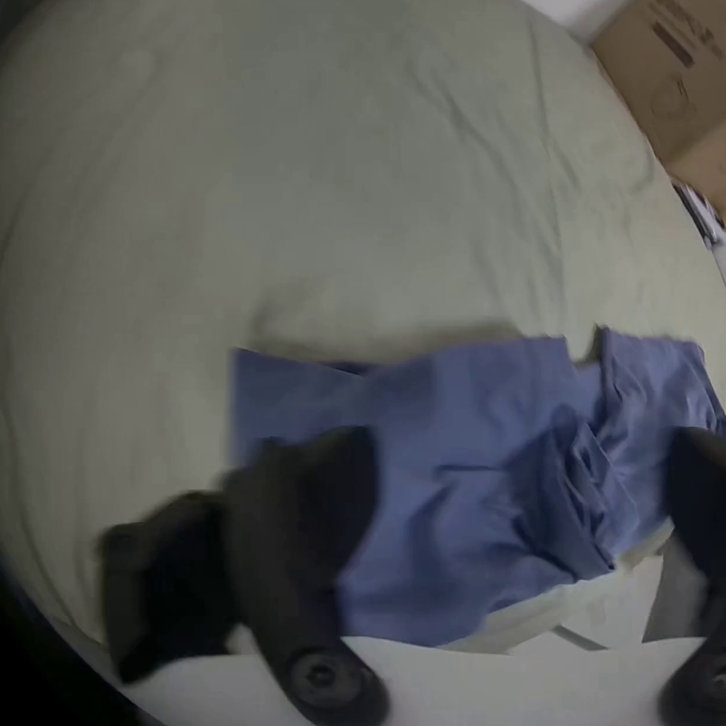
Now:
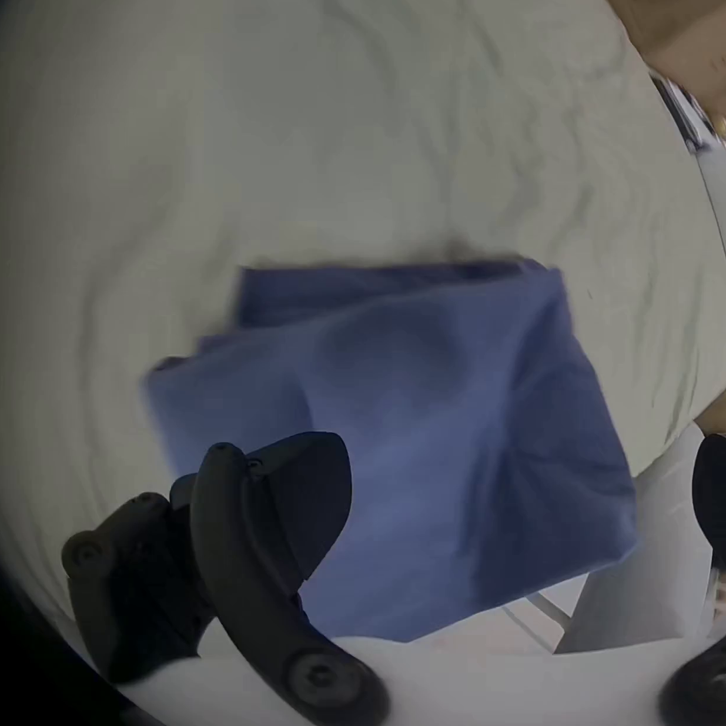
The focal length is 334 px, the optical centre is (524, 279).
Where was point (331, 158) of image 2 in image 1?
[485, 248]
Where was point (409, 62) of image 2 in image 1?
[521, 179]
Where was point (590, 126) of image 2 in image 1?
[638, 232]
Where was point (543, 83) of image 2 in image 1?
[604, 198]
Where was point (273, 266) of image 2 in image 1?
[452, 323]
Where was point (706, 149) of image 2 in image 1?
[720, 243]
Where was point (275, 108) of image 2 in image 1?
[438, 201]
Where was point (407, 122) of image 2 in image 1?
[528, 227]
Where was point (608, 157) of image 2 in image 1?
[652, 257]
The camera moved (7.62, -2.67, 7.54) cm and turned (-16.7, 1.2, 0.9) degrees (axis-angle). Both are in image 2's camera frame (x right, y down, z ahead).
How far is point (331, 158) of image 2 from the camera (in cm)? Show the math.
Match in image 1: (485, 248)
Lens distortion: too large to triangulate
Depth by eye ≈ 16.8 cm
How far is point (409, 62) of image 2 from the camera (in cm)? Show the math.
Match in image 1: (521, 179)
Lens distortion: too large to triangulate
Depth by eye ≈ 21.1 cm
